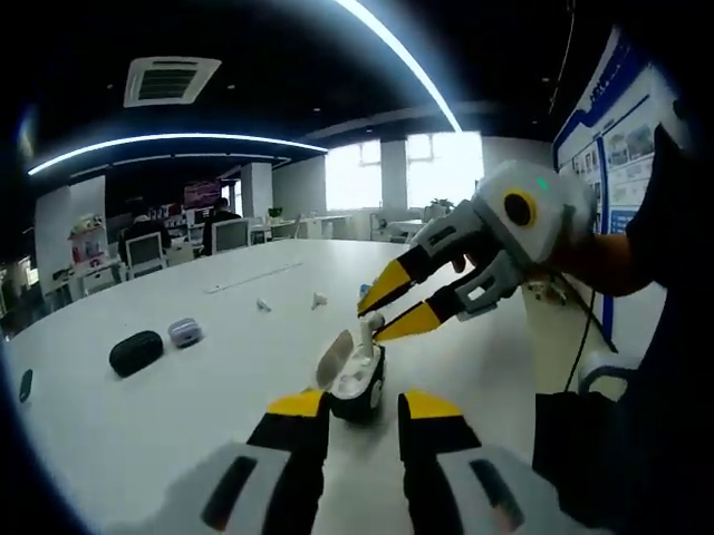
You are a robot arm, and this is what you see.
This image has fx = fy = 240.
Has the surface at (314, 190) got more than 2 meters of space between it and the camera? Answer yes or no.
yes
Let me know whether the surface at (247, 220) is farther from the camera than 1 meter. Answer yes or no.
yes
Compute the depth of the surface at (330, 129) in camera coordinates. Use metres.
4.15
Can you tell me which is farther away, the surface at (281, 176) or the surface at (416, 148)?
surface at (281, 176)
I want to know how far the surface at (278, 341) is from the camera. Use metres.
0.27
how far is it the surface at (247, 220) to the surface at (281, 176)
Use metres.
5.03
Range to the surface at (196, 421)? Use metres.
0.13
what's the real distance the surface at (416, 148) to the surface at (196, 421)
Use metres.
5.24
